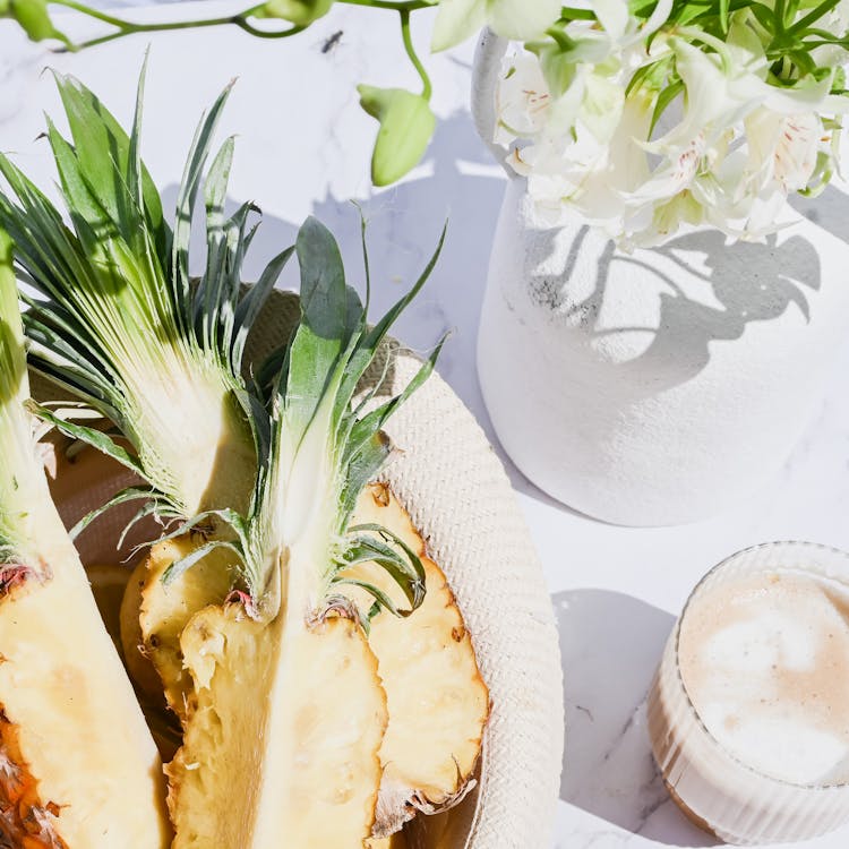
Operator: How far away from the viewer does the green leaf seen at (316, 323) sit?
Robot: I'd say 27.4 inches.
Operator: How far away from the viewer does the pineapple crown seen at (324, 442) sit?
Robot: I'd say 27.5 inches.
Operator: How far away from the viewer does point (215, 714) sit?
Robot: I'd say 27.3 inches.
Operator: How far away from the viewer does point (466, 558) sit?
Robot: I'd say 30.2 inches.
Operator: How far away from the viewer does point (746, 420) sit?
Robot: I'd say 30.5 inches.
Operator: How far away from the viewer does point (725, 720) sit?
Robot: I'd say 31.9 inches.
